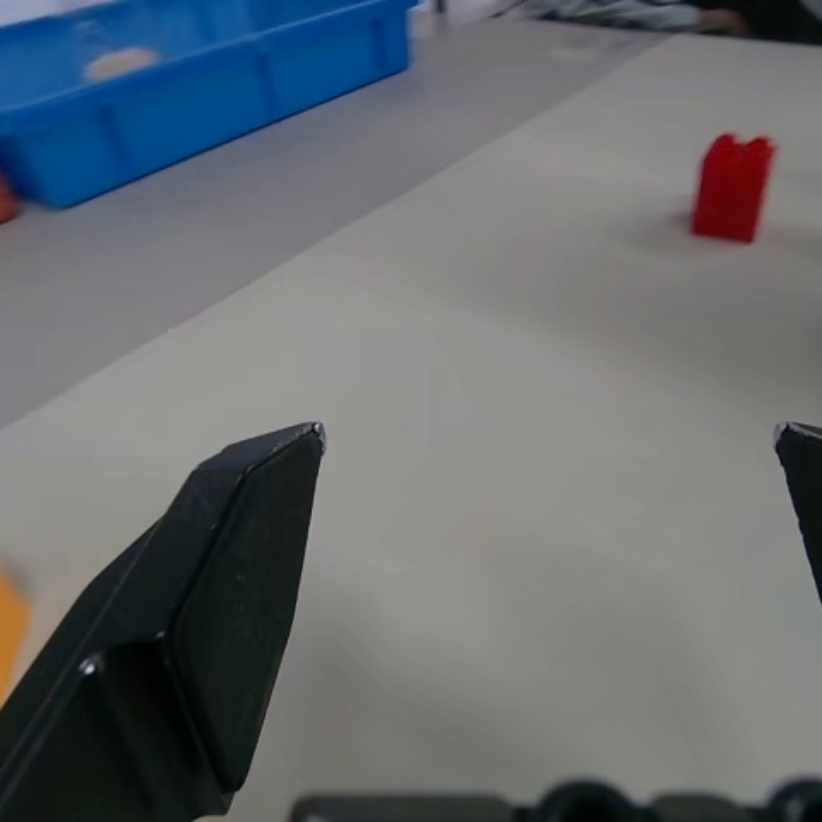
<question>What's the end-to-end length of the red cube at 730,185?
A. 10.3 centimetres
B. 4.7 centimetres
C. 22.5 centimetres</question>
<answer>B. 4.7 centimetres</answer>
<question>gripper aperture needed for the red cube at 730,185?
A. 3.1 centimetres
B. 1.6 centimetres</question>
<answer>A. 3.1 centimetres</answer>
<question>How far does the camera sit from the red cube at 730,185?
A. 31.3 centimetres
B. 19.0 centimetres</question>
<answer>A. 31.3 centimetres</answer>
